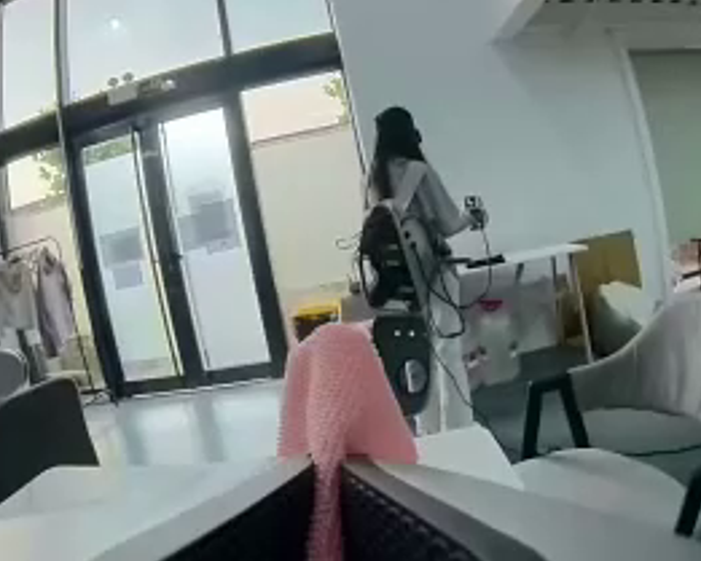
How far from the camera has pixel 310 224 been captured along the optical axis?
309.3 centimetres

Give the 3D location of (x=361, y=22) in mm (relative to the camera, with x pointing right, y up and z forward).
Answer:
(92, 1902, 2691)

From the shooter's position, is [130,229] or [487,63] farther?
[130,229]

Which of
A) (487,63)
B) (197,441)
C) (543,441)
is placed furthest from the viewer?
(487,63)

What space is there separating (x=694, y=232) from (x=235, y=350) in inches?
155.39

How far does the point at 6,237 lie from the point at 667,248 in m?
5.71

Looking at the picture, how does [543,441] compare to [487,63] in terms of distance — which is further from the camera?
[487,63]

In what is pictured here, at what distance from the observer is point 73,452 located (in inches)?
38.77

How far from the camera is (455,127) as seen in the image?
2.73 metres

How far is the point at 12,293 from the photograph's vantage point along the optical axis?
2.81 m

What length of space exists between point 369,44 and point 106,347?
3.26m

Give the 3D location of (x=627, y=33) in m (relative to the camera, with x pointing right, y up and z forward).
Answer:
(2.255, 1.957, 2.614)

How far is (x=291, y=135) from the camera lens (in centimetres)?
303.3

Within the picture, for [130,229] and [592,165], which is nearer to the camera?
[592,165]

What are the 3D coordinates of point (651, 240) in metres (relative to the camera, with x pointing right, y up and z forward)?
(2.342, 0.289, 2.774)

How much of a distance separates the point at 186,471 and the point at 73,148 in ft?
11.71

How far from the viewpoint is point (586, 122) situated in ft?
8.84

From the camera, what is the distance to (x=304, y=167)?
305.4 cm

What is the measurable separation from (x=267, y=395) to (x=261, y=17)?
2.99m

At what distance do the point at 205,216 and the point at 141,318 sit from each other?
3.387 ft

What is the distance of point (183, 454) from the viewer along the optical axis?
2.19 m

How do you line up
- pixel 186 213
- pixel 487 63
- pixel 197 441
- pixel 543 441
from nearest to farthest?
1. pixel 543 441
2. pixel 197 441
3. pixel 487 63
4. pixel 186 213

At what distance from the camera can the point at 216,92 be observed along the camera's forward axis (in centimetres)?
294.6
